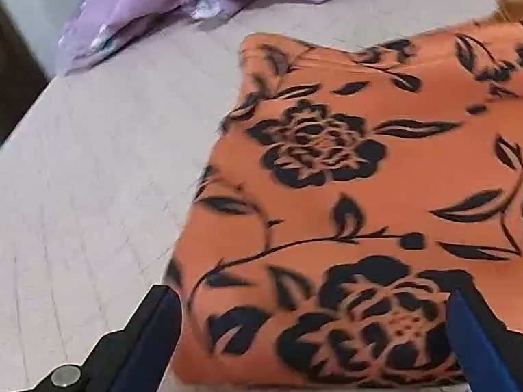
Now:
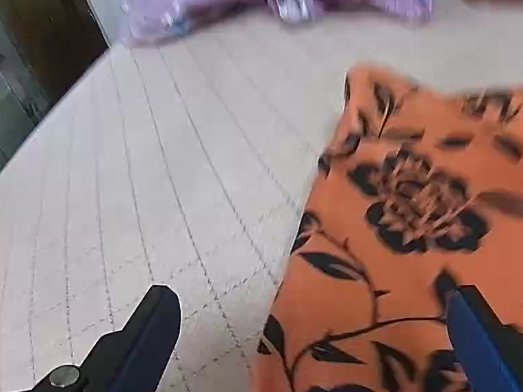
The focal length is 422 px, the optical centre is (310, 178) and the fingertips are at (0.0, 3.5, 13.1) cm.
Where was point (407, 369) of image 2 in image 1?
[303, 287]
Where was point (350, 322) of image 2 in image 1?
[243, 250]
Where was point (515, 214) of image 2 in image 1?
[414, 136]
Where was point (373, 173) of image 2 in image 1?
[270, 126]
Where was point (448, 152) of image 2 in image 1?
[345, 96]
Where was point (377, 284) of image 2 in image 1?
[271, 215]
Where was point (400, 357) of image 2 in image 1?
[295, 276]
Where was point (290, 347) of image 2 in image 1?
[188, 281]
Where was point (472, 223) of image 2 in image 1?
[371, 152]
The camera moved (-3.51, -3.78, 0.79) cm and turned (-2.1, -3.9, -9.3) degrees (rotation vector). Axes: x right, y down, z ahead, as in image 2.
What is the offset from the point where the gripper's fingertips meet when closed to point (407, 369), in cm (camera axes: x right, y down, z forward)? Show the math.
Match in image 1: (303, 287)
Lens distortion: too large to triangulate
Estimated depth ≈ 14.6 cm
Right of the camera ≈ 3.7 cm
Down from the camera ≈ 7.3 cm
From the fingertips = (right, down, depth) - fingertips = (3.7, 7.3, 14.6) - (0.0, 3.5, 13.1) = (3.7, 3.8, 1.5) cm
Would the fingertips close on that exact spot? no
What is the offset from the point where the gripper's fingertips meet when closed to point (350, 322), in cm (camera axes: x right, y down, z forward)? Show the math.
Match in image 1: (243, 250)
Lens distortion: small
Corrected for the turn = (243, 250) rotated by (2.1, 3.9, 9.3) degrees = (263, 224)
Parallax in y = 224 - 322 = -98 px
Pixels from centre = 224 - 178 = 46 px
Depth = (focal length × move down - pixels from centre × move ahead) / parallax = (422 × (-3.78) - 46 × 0.79) / (-98) = (-1595.16 - 36.34) / (-98) = -1631.5 / (-98) = 16.6 cm
Right of the camera ≈ 1.7 cm
Down from the camera ≈ 6.0 cm
From the fingertips = (right, down, depth) - fingertips = (1.7, 6.0, 16.6) - (0.0, 3.5, 13.1) = (1.7, 2.5, 3.5) cm
Would the fingertips close on that exact spot? no
